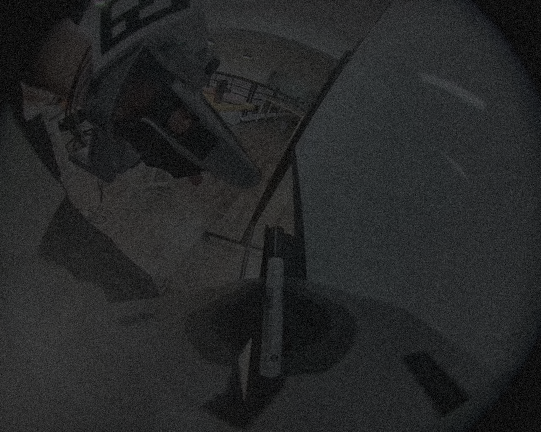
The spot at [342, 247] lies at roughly 0.098 meters from the camera.
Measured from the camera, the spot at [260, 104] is 2.652 meters away.
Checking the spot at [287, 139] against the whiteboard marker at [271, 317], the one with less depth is the whiteboard marker at [271, 317].
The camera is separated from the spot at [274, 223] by 1.263 meters.
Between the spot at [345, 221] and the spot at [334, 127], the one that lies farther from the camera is the spot at [334, 127].
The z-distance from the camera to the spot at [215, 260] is 0.835 meters.
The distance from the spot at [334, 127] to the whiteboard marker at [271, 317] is 0.259 meters.
